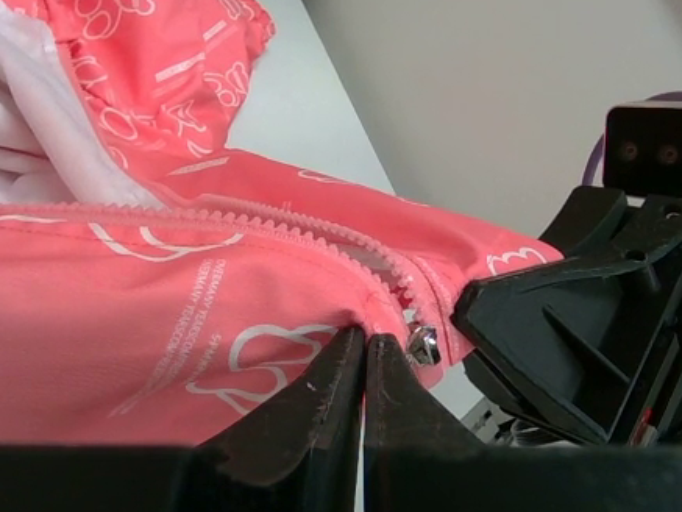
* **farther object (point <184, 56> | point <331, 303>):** point <184, 56>
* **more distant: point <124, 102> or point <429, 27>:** point <429, 27>
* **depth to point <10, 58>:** 13.1 in
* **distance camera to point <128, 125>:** 16.4 in
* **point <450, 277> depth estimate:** 6.9 in
